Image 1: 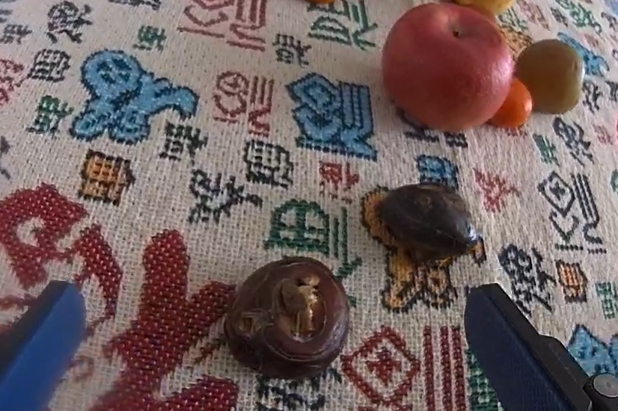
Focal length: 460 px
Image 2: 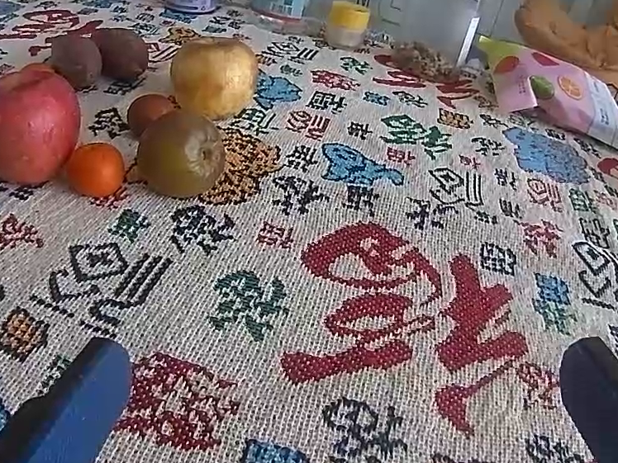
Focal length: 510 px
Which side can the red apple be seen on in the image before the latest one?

Right

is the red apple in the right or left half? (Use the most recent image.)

Left

